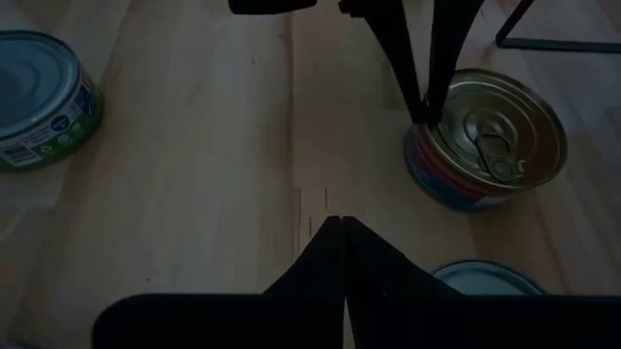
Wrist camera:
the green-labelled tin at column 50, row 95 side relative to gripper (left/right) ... Left.
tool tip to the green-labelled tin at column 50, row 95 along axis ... 8.5 centimetres.
